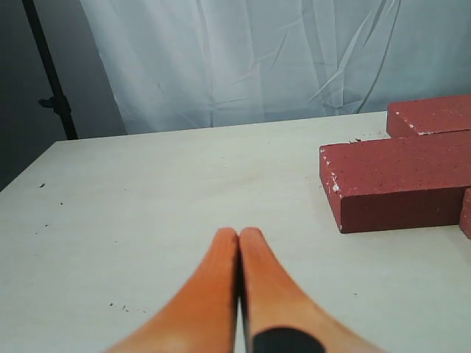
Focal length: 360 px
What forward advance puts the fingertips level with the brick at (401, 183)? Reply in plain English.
Looks like 9.8 in.
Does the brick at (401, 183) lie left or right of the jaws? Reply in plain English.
Right!
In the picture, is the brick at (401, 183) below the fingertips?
No.
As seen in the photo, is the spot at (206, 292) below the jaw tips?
Yes.
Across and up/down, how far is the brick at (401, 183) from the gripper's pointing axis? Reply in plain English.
Shift 6.8 in right and 3.3 in down.
